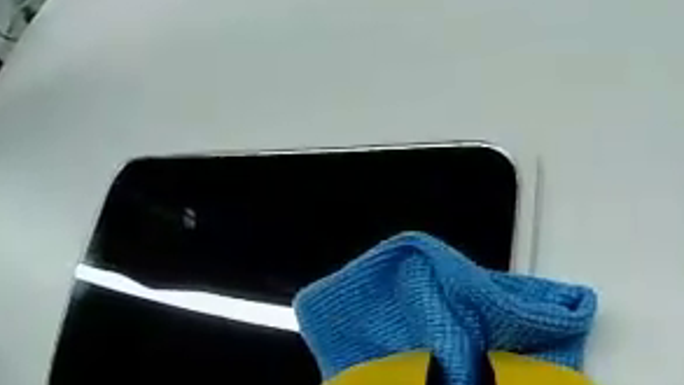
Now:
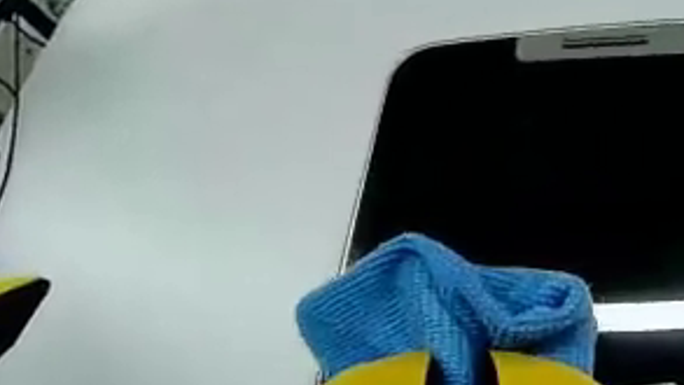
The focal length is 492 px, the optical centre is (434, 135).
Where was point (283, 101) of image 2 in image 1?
[79, 181]
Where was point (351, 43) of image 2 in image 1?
[119, 138]
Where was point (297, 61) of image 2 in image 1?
[93, 149]
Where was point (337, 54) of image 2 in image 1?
[110, 147]
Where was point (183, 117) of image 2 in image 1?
[38, 183]
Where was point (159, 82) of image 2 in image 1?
[34, 149]
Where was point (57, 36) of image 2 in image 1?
out of view
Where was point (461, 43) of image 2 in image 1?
[156, 151]
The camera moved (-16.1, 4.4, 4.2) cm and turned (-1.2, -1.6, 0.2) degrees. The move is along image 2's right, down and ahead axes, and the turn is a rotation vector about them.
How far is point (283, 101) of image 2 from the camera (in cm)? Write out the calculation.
In image 1: (79, 181)
Lens distortion: too large to triangulate
Estimated depth ≈ 23.8 cm
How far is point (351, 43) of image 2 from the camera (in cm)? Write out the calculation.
In image 1: (119, 138)
Lens distortion: too large to triangulate
Estimated depth ≈ 24.4 cm
